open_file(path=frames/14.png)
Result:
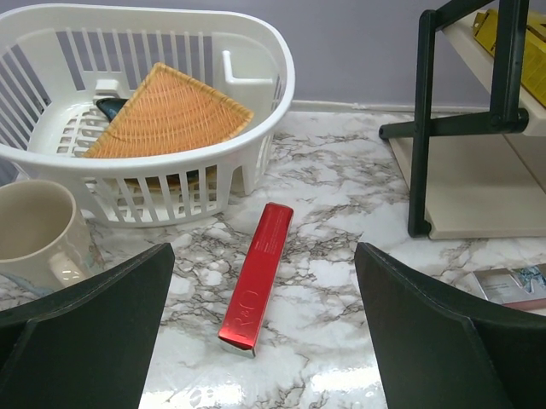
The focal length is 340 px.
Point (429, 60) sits 47 cm from the camera.
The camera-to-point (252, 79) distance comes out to 52 cm.
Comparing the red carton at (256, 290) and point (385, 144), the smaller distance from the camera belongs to the red carton at (256, 290).
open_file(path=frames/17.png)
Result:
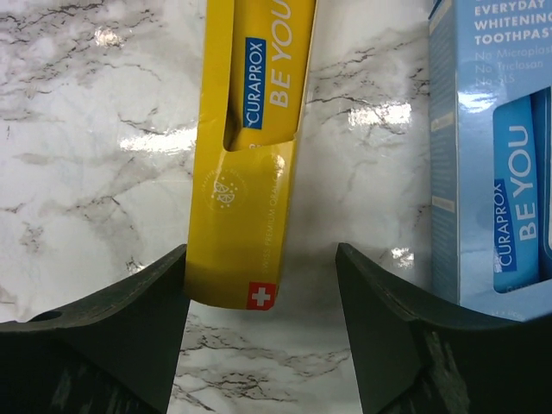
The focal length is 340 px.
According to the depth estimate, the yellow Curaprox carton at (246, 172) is 11 cm from the camera.
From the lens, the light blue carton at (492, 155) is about 11 cm away.
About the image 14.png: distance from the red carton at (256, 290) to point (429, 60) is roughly 40 cm
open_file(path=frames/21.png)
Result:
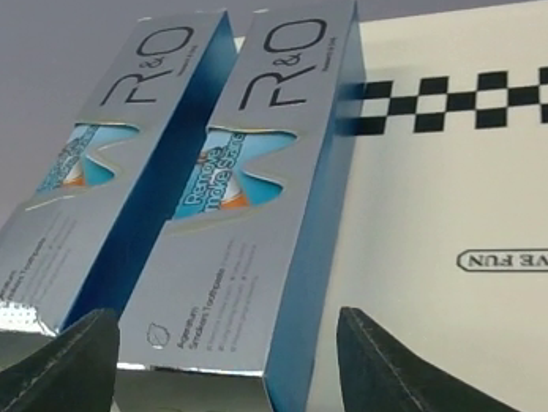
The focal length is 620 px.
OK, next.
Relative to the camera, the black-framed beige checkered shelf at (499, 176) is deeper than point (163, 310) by 6 cm.
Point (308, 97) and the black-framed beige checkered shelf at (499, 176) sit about 8 cm from each other.
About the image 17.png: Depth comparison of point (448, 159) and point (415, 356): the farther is point (448, 159).
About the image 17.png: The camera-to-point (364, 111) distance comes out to 14 cm.
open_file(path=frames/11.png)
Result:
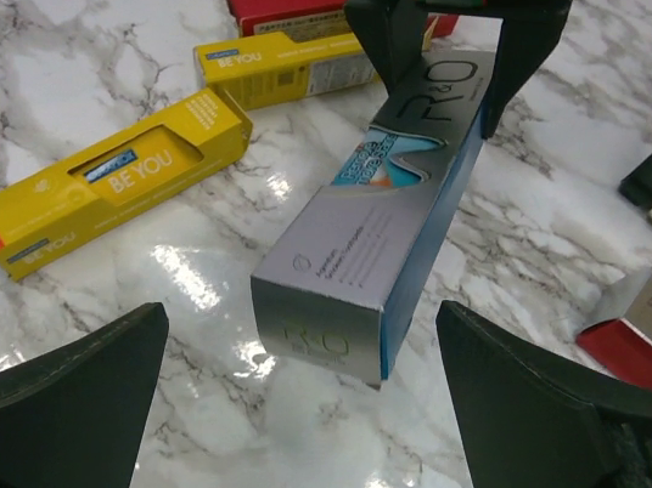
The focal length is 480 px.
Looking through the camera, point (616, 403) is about 7 cm away.
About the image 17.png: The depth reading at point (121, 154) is 16 cm.
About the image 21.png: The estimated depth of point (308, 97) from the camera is 23 cm.
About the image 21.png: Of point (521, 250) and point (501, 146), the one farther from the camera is point (501, 146).
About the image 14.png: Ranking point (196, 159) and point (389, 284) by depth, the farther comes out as point (196, 159).
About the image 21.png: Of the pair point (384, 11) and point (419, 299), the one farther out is point (384, 11).
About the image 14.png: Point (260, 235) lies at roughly 42 cm from the camera.
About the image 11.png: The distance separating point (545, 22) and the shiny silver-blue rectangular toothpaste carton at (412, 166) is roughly 8 cm.
